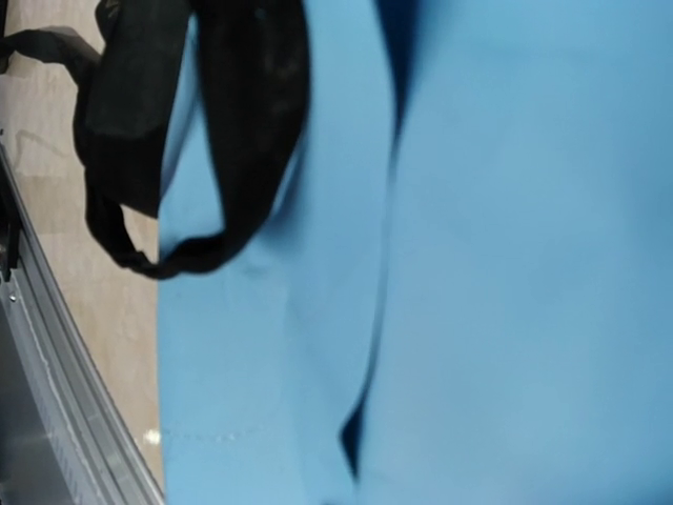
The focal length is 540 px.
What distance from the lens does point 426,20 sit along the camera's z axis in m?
0.11

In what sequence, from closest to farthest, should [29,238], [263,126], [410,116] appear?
[410,116] < [263,126] < [29,238]

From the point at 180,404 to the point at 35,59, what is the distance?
342mm

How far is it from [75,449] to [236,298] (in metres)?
0.23

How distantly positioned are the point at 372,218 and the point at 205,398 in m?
0.11

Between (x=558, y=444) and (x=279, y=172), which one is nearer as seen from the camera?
(x=558, y=444)

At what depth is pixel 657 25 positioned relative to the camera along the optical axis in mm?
76

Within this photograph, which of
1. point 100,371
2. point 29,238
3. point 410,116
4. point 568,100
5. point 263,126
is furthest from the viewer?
point 29,238

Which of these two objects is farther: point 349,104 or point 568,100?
point 349,104

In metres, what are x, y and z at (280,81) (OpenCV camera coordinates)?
(-0.014, -0.045, 0.138)

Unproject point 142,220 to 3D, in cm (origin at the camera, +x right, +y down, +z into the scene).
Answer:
(-8.3, -1.4, 22.7)

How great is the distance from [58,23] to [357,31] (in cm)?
32.0

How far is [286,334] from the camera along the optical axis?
0.499 feet

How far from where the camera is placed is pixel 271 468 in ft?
0.53

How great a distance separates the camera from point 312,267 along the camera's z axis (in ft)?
0.47

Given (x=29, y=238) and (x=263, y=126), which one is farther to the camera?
(x=29, y=238)

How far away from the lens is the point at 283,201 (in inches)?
5.90

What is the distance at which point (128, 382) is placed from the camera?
0.25 meters

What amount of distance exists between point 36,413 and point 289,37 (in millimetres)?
398

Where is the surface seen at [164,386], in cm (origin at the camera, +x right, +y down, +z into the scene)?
(-7.1, 5.7, 21.8)

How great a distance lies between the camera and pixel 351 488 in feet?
0.45

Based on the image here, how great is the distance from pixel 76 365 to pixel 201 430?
161mm

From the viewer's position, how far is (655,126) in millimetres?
77
